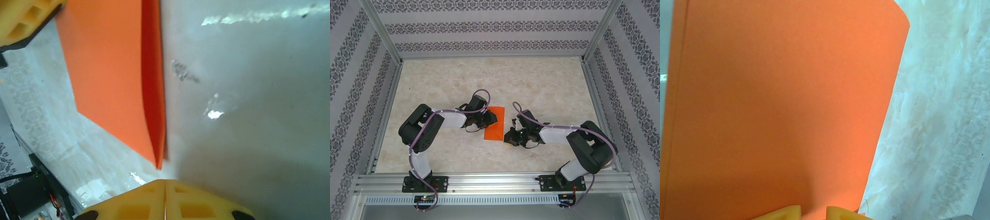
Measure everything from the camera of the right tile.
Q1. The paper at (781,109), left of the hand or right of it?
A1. left

